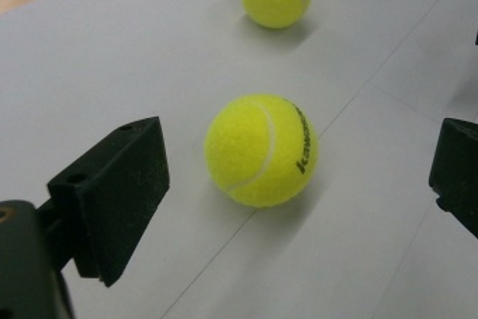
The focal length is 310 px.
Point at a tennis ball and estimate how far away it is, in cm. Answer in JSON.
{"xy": [260, 146], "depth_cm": 15.3}
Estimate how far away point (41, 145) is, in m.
0.21
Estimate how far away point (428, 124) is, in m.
0.25
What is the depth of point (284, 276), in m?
0.18
